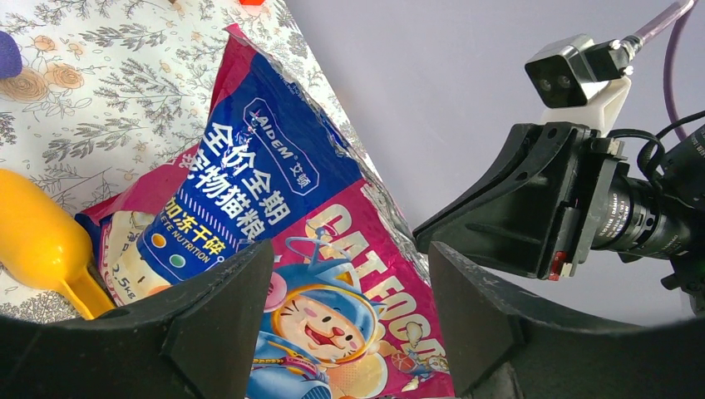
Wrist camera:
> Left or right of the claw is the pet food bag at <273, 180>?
left
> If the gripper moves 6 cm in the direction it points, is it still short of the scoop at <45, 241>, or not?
yes
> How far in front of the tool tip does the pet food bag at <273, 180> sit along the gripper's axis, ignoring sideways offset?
3.6 in
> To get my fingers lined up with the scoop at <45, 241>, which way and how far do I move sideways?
10.2 in left
